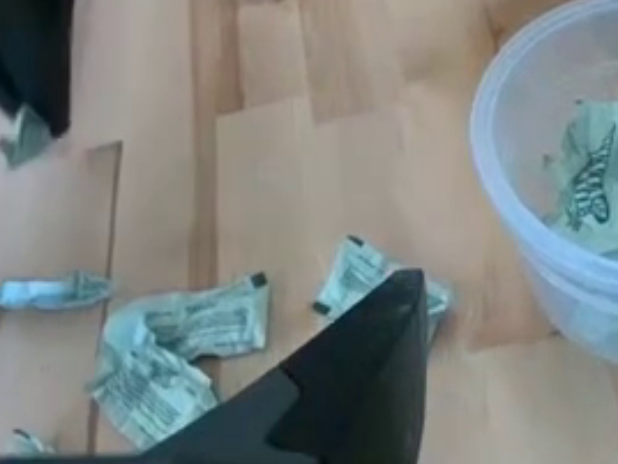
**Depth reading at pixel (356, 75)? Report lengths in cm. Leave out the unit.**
34.4

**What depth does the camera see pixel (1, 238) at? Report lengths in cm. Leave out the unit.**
34.7

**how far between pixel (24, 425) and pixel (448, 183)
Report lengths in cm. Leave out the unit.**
17.5

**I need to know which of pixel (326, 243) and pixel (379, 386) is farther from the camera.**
pixel (326, 243)

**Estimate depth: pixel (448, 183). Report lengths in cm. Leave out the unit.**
29.6

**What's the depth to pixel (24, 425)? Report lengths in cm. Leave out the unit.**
29.3

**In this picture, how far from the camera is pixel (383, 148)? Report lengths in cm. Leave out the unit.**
31.6

